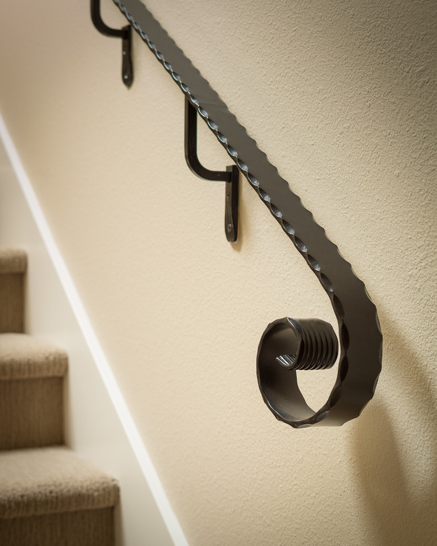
What length does the wall mounting bracket at (213, 175) have? Answer: roughly 7 inches
Give me the depth of the spiral scroll terminal. Answer: roughly 25 inches
